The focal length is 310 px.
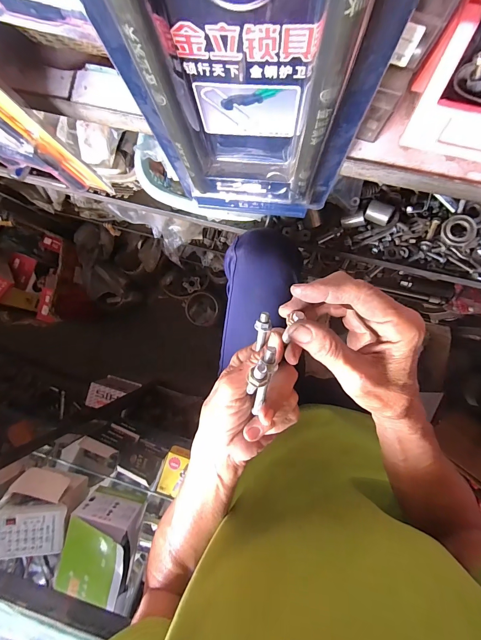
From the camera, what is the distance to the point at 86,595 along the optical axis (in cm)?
51.1

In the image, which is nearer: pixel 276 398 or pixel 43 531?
pixel 276 398

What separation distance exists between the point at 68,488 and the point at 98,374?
77.4 cm

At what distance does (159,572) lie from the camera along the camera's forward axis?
0.32 meters

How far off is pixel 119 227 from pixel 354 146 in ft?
2.25

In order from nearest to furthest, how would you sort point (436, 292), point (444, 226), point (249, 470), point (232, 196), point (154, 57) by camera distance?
point (154, 57), point (232, 196), point (249, 470), point (444, 226), point (436, 292)

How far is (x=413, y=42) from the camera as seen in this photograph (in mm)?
165

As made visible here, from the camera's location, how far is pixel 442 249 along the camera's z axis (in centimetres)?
48.8

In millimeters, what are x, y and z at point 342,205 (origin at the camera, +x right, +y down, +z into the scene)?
(155, -175, 468)

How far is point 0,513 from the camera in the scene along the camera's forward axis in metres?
0.55

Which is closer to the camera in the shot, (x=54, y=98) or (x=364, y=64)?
(x=364, y=64)

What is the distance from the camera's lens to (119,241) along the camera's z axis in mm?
1009

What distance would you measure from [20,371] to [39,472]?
84.5 cm

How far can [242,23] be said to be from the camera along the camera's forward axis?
136 millimetres

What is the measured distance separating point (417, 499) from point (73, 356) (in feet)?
4.24

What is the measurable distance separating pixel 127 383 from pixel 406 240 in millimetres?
1009

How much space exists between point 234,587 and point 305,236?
17.32 inches

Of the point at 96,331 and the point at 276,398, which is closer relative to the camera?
the point at 276,398

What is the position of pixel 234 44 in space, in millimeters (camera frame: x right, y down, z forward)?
(-3, -131, 146)

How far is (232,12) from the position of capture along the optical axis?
132mm

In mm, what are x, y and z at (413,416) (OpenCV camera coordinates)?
(132, 73, 234)

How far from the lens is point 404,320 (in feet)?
0.66

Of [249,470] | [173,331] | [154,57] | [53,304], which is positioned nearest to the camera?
[154,57]
